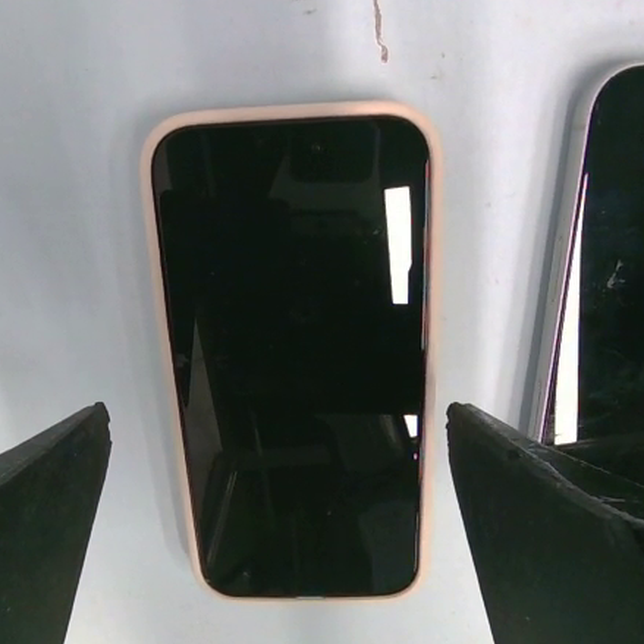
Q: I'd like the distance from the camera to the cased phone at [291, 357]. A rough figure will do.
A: 16 cm
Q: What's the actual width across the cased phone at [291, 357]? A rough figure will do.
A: 7 cm
